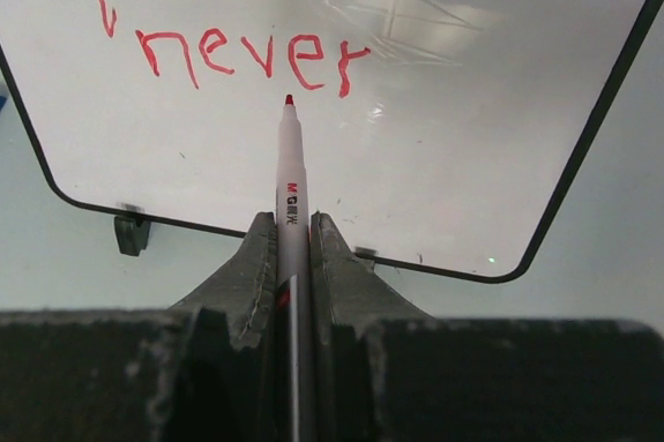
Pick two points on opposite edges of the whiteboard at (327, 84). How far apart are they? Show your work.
Actual size ≈ 30.1 cm
Opposite edges: (10, 84), (617, 84)
Size in pixels = 617 − 10 = 607 px
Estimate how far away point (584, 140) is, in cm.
22.1
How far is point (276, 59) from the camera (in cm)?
23.2
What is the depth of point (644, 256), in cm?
30.9
